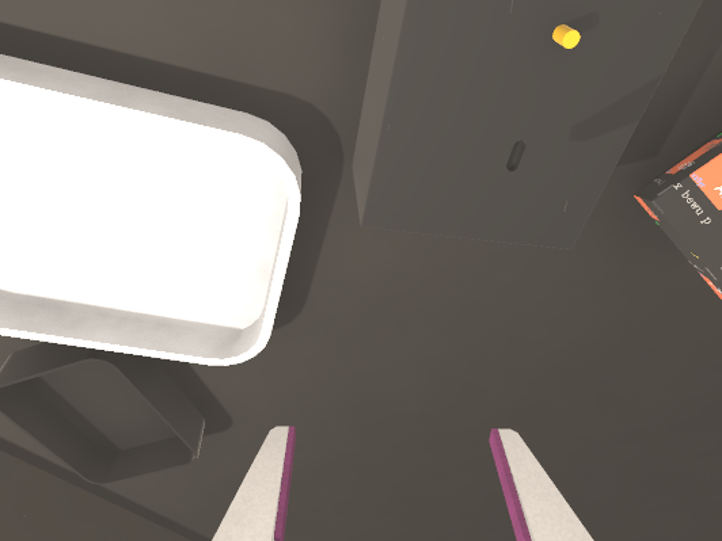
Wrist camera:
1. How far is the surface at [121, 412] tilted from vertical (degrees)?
90°.
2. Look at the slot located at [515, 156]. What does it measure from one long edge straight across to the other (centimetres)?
0.5 centimeters.
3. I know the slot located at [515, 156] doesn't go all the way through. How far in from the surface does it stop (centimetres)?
0.3 centimeters.
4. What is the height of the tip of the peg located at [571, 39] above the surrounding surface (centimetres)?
0.9 centimeters.
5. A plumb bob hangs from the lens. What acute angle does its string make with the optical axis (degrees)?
37°.
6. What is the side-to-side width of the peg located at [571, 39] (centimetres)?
0.5 centimeters.
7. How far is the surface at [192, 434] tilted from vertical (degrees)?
1°.
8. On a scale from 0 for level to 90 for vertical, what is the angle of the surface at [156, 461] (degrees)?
90°.
